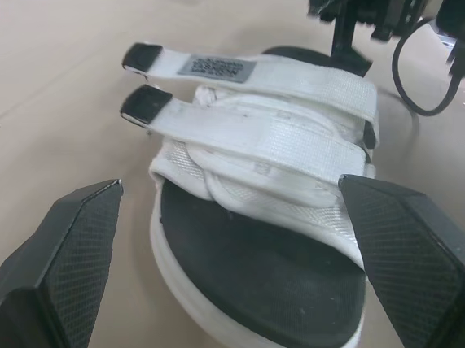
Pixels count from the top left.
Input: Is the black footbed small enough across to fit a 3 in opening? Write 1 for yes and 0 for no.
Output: 1
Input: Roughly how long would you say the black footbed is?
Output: The true length of the black footbed, not its pixel size, is 3.1 in.
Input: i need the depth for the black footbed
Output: The black footbed is at a depth of 4.7 in.
